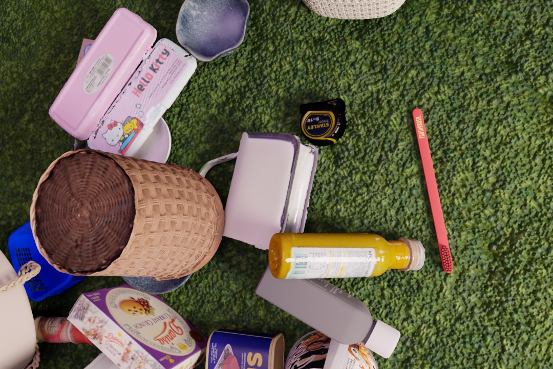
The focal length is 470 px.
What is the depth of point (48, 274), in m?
0.692
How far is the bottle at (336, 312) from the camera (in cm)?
58.5
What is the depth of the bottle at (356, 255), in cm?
56.2
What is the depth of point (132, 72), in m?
0.665
